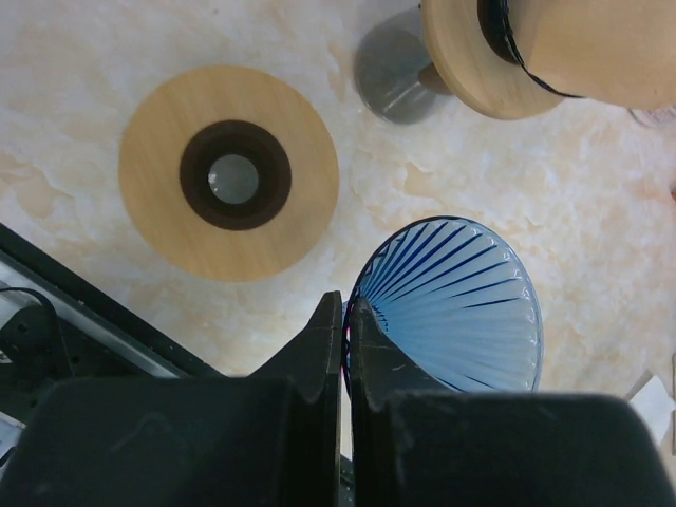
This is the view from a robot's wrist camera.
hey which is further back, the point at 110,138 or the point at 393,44 the point at 393,44
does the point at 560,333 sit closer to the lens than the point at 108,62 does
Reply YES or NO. NO
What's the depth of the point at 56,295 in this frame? 29.9 cm
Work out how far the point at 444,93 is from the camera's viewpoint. 29.2 cm
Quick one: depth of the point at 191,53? 31.1 cm
